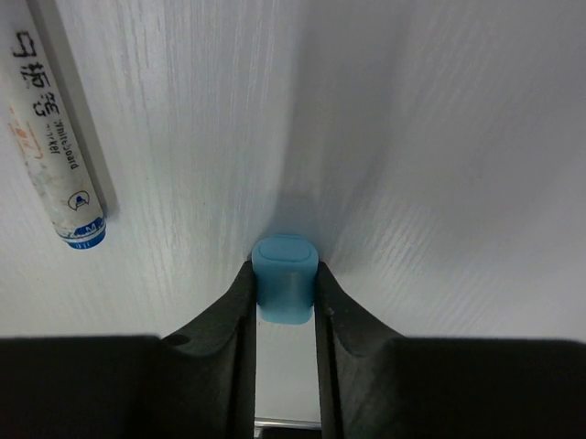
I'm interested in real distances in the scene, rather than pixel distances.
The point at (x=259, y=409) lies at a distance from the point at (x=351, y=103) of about 243 millimetres.
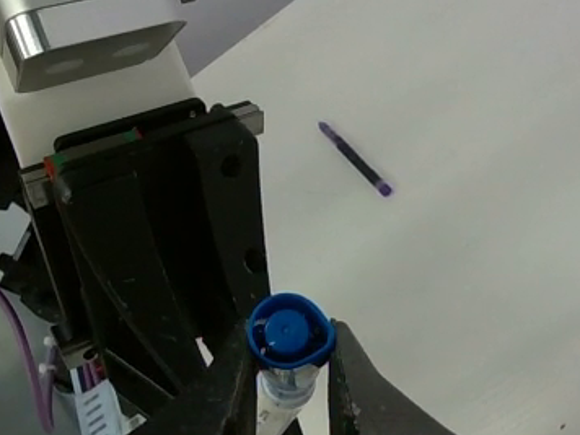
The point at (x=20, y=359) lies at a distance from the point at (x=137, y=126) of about 523 millimetres.
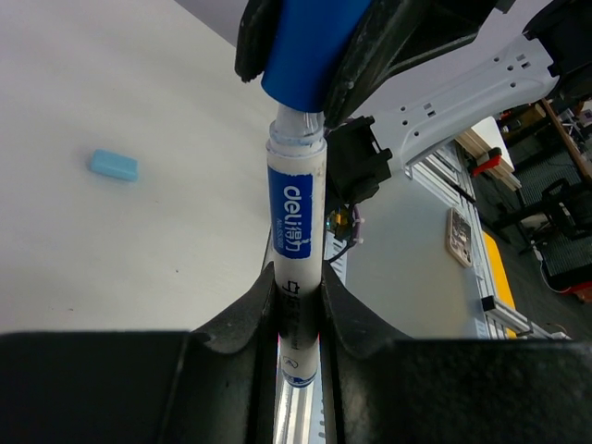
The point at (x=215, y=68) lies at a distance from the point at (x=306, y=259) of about 523 millimetres.
